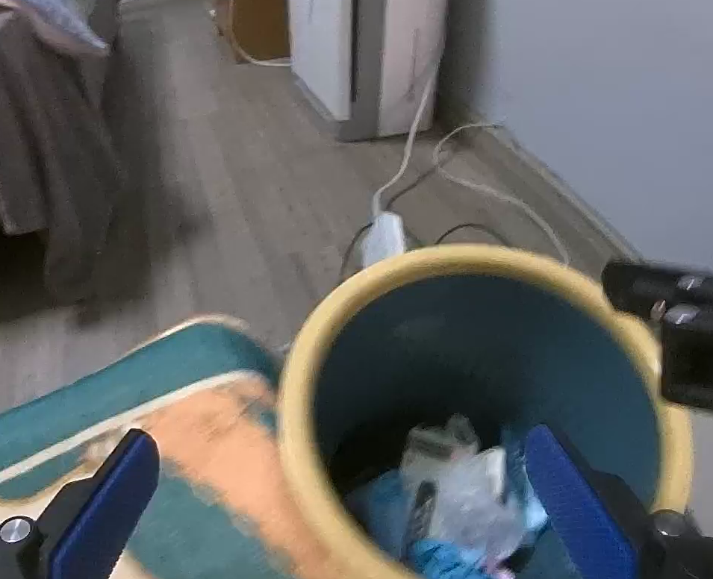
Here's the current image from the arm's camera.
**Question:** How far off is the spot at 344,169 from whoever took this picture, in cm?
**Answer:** 88.9 cm

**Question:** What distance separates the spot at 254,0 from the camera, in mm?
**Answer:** 1203 mm

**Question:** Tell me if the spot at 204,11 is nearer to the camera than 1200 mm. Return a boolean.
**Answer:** false

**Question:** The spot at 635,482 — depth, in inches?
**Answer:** 9.7 in

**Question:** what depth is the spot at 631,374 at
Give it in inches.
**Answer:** 11.1 in

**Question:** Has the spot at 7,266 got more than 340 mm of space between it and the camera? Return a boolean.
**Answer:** true

